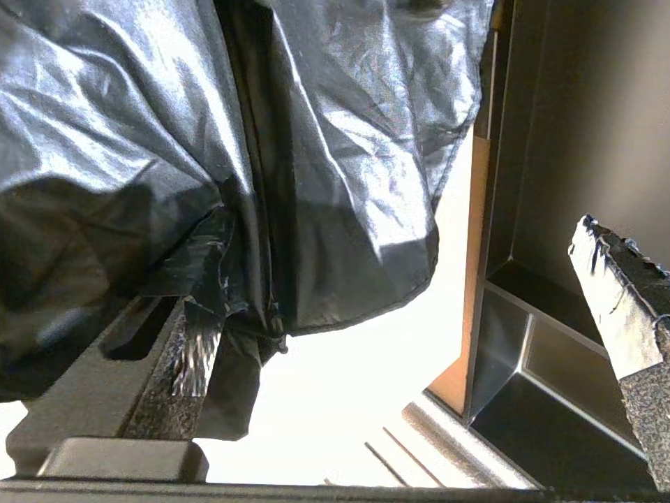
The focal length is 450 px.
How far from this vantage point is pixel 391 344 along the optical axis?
14.39 inches

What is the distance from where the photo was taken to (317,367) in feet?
0.996

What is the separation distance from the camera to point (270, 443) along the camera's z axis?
30.2 centimetres

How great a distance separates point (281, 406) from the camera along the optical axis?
0.291 metres

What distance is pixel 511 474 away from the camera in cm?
61.0

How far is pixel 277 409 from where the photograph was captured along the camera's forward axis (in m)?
0.288

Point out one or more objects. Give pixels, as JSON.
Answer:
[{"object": "umbrella", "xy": [165, 140]}]
